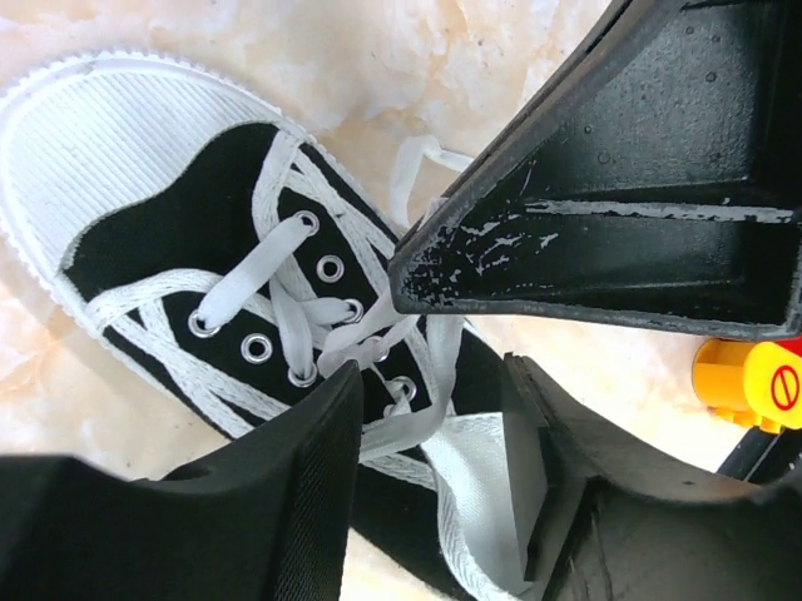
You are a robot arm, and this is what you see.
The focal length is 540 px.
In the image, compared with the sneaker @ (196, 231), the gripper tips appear lower.
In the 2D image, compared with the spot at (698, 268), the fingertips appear lower.
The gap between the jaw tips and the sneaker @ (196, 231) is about 8.1 centimeters.
